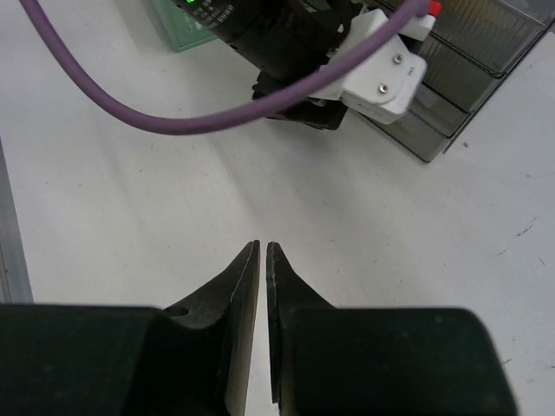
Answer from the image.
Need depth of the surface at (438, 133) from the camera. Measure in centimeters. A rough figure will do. 37cm.
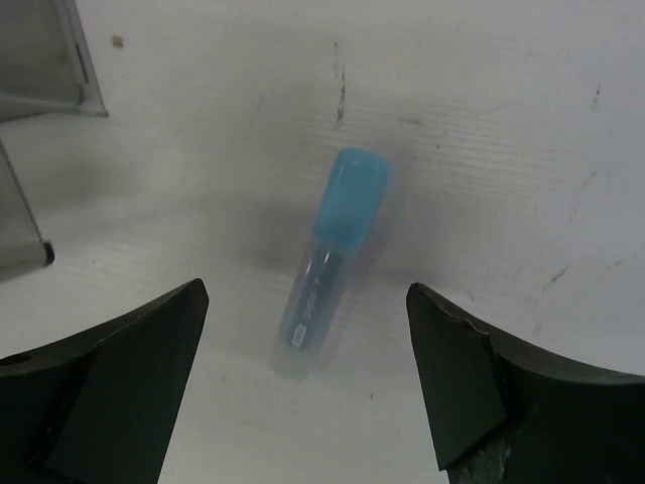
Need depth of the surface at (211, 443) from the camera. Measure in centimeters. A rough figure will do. 23cm.
